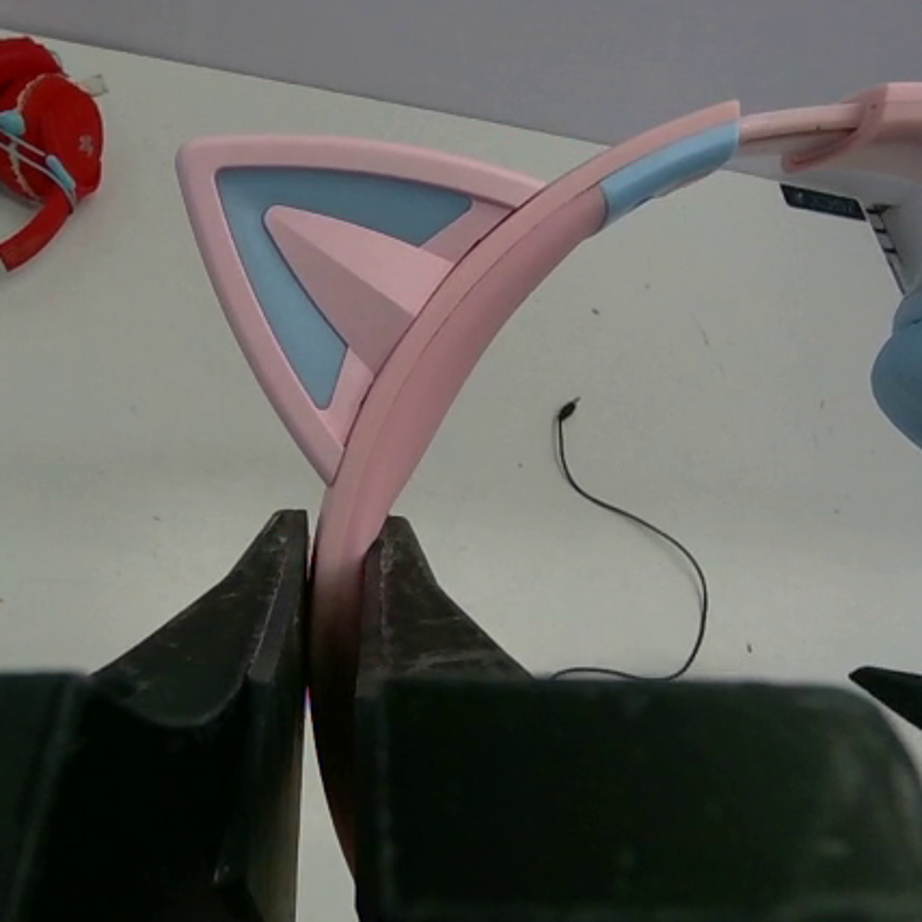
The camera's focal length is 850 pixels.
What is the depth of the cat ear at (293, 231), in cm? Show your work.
Real size ~ 4.1 cm
Opposite edges: (180, 151), (414, 318)
Size in pixels = sqrt((414 - 180)**2 + (318 - 151)**2) = 287 px
Distance = focal length * real size / size in pixels = 850 * 4.1 / 287 = 12.1 cm
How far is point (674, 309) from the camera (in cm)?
78.1
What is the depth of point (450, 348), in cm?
12.1
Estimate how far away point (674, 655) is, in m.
0.612
